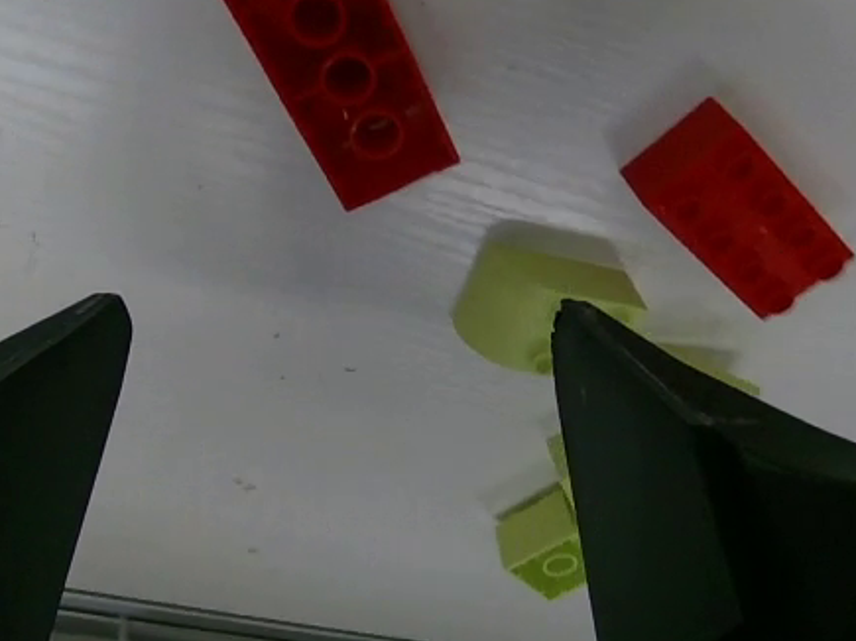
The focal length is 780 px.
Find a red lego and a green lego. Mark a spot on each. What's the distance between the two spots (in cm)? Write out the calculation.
Red lego: pixel (311, 14), depth ≈ 17.1 cm
Green lego: pixel (518, 286), depth ≈ 22.2 cm
Offset in the image plane ≈ 8.5 cm
Depth offset = 22.2 - 17.1 = 5.1 cm
Total distance = √(offset in the image plane² + depth offset²) = √(8.5² + 5.1²) = 9.9 cm
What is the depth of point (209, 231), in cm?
22.2
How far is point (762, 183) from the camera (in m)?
0.202
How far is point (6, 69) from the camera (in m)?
0.193
